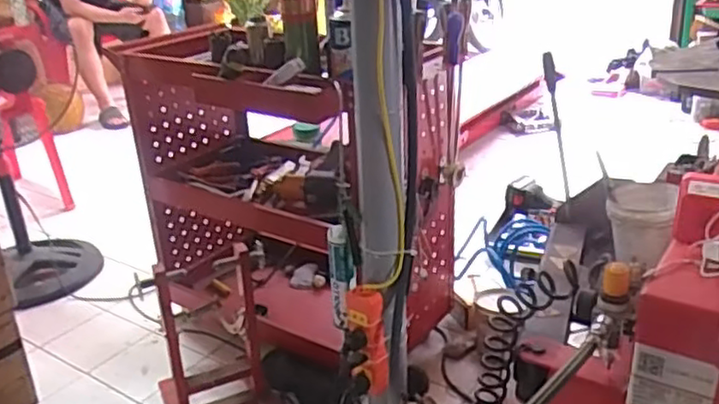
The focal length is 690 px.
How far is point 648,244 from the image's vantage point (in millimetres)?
1095

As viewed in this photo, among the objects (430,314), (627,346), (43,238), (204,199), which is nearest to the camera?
(627,346)

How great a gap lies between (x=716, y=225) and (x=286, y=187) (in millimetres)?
948

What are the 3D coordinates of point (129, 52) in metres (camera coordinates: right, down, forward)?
(-0.543, -0.353, 1.617)

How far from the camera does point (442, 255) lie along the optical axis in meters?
1.689

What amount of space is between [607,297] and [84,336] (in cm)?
148.7

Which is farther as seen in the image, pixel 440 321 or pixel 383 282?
pixel 440 321

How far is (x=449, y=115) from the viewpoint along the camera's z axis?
1.441 m

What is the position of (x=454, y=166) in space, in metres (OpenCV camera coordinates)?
(0.210, -0.079, 1.524)

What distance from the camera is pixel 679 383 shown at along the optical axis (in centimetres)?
88.8

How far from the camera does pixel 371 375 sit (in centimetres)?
122.6

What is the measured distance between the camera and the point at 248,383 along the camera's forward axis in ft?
4.952

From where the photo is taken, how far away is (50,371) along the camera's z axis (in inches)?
70.40

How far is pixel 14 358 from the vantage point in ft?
4.961

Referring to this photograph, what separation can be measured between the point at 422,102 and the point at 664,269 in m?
0.664

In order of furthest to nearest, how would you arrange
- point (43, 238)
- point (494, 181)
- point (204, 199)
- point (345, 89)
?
point (494, 181) → point (43, 238) → point (204, 199) → point (345, 89)

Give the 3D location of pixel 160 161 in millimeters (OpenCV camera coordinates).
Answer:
(-516, -105, 1776)

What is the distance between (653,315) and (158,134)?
1.288 meters

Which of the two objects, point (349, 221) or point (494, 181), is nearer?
point (349, 221)

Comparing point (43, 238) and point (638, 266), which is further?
point (43, 238)

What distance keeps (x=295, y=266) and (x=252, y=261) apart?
1.800ft

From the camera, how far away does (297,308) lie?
192.0cm

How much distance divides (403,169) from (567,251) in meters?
0.452
